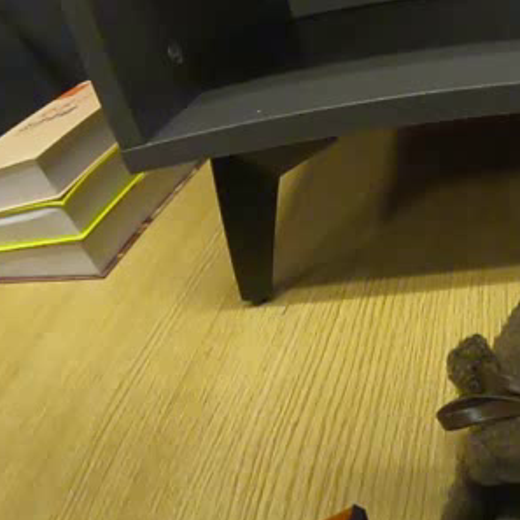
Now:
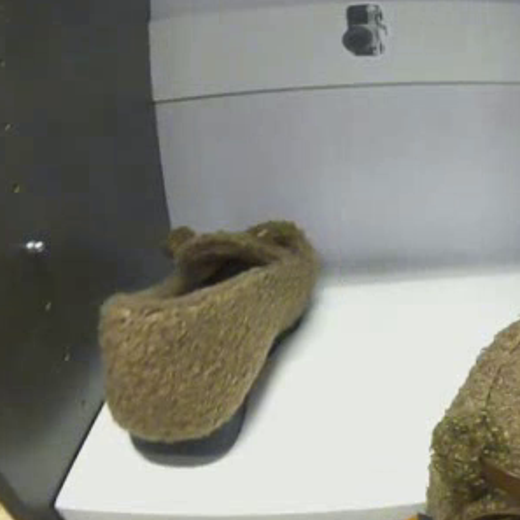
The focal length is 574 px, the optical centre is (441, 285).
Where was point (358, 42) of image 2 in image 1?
out of view
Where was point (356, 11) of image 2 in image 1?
out of view
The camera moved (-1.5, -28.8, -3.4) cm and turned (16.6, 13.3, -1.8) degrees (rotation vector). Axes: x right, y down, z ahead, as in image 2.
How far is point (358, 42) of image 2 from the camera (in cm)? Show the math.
Match in image 1: out of view, so can't triangulate
Depth by eye ≈ 37.5 cm
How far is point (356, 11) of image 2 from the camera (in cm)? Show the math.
Match in image 1: out of view, so can't triangulate
Depth by eye ≈ 36.4 cm
